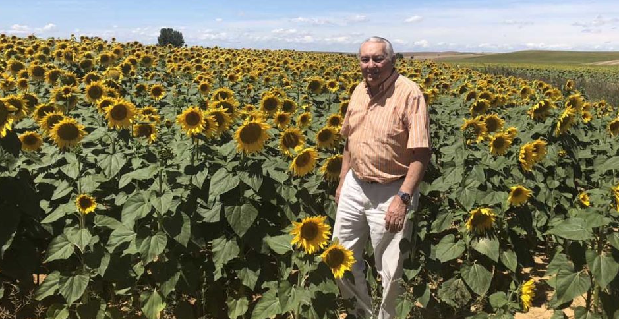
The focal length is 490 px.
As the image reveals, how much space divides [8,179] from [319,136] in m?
2.62

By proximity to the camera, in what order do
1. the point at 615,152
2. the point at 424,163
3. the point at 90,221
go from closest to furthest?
the point at 424,163
the point at 90,221
the point at 615,152

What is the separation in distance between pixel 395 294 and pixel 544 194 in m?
2.37

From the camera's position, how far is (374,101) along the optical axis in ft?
12.2

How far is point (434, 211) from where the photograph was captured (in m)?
4.90

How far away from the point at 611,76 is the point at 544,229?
3694 cm

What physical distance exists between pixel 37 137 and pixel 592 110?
8.68 meters

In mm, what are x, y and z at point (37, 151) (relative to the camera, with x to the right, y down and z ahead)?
(-2507, -77, 4621)

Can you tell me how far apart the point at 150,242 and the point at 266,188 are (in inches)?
39.4

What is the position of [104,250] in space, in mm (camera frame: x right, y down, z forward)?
(-1639, 730, 4001)

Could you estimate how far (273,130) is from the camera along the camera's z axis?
4494mm

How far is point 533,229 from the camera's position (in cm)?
565

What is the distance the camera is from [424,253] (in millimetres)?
3960

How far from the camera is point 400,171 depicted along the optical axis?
3.64 m

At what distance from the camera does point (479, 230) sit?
12.7ft

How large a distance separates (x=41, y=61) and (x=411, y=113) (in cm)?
894

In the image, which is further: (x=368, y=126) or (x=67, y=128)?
(x=67, y=128)

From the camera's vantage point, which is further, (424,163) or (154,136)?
(154,136)

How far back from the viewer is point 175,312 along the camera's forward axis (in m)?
4.21

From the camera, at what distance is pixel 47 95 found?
7.56 metres

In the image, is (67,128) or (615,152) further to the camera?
(615,152)

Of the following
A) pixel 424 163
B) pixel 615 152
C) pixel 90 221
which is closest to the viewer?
pixel 424 163

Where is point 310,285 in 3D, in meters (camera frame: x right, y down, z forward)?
(0.01, 0.93, 3.65)
